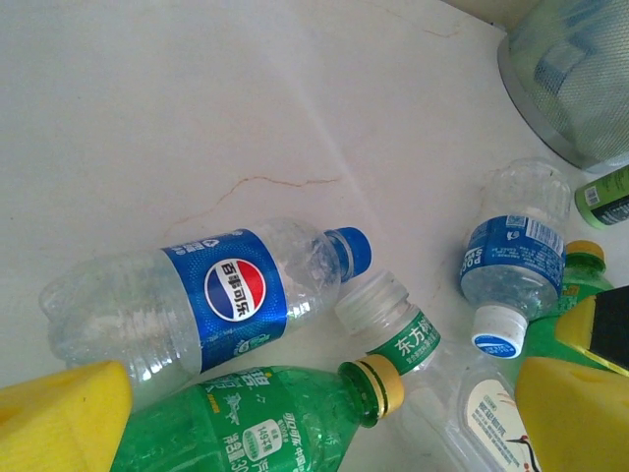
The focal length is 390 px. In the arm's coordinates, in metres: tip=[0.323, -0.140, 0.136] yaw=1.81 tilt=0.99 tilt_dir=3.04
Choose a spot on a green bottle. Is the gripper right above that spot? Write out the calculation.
Green bottle: at (265, 418)
Where the gripper would land: (243, 396)
Offset right in the image ≈ 0.009 m
Offset up in the image ≈ -0.007 m
Image right, in the arm's axes = (cos(yaw), sin(yaw)) = (cos(1.81), sin(1.81)) = (-0.237, 0.972)
Image up, in the arm's axes = (-sin(yaw), cos(yaw)) = (-0.972, -0.237)
Move = offset right · image right + offset up · image up = 0.009 · (-0.237, 0.972) + (-0.007) · (-0.972, -0.237) = (0.005, 0.010) m
New position = tip + move = (0.323, -0.140) + (0.005, 0.010) = (0.328, -0.130) m
Length of the move = √(0.005² + 0.010²) = 0.011 m
Lined up (within 0.02 m)? 0.011 < 0.02, so yes
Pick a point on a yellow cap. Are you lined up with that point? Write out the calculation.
Yellow cap: at (577, 248)
Where the gripper would land: (243, 396)
Offset right in the image ≈ 0.277 m
Offset up in the image ≈ 0.118 m
Image right, in the arm's axes = (cos(yaw), sin(yaw)) = (cos(1.81), sin(1.81)) = (-0.237, 0.972)
Image up, in the arm's axes = (-sin(yaw), cos(yaw)) = (-0.972, -0.237)
Move = offset right · image right + offset up · image up = 0.277 · (-0.237, 0.972) + 0.118 · (-0.972, -0.237) = (-0.180, 0.241) m
New position = tip + move = (0.323, -0.140) + (-0.180, 0.241) = (0.143, 0.101) m
Length of the move = √((-0.180)² + 0.241²) = 0.301 m
Lined up (within 0.02 m)? 0.301 ≥ 0.02, so no
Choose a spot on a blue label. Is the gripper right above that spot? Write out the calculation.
Blue label: at (228, 270)
Where the gripper would land: (243, 396)
Offset right in the image ≈ -0.011 m
Offset up in the image ≈ 0.049 m
Image right, in the arm's axes = (cos(yaw), sin(yaw)) = (cos(1.81), sin(1.81)) = (-0.237, 0.972)
Image up, in the arm's axes = (-sin(yaw), cos(yaw)) = (-0.972, -0.237)
Move = offset right · image right + offset up · image up = -0.011 · (-0.237, 0.972) + 0.049 · (-0.972, -0.237) = (-0.045, -0.022) m
New position = tip + move = (0.323, -0.140) + (-0.045, -0.022) = (0.278, -0.162) m
Length of the move = √((-0.045)² + (-0.022)²) = 0.050 m
Lined up (within 0.02 m)? 0.050 ≥ 0.02, so no
